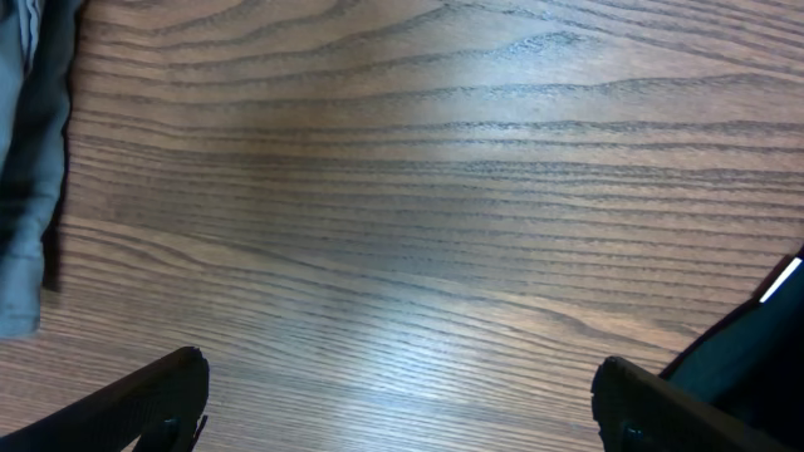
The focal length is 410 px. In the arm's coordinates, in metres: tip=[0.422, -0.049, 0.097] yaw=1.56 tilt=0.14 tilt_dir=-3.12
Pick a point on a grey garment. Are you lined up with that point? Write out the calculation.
Grey garment: pixel (29, 211)
Going straight down, the gripper lands at: (403, 231)
Error right in the image ≈ -0.164 m
Error up in the image ≈ 0.011 m
Image right, in the arm's axes = (cos(yaw), sin(yaw)) = (cos(1.56), sin(1.56)) = (0.011, 1.000)
Image up, in the arm's axes = (-sin(yaw), cos(yaw)) = (-1.000, 0.011)
Move = error right · image right + error up · image up = -0.164 · (0.011, 1.000) + 0.011 · (-1.000, 0.011) = (-0.013, -0.164) m
Goal = tip + move = (0.422, -0.049) + (-0.013, -0.164) = (0.409, -0.213) m
Length of the move = √((-0.013)² + (-0.164)²) = 0.165 m
Lined up (within 0.02 m)? 0.165 ≥ 0.02, so no
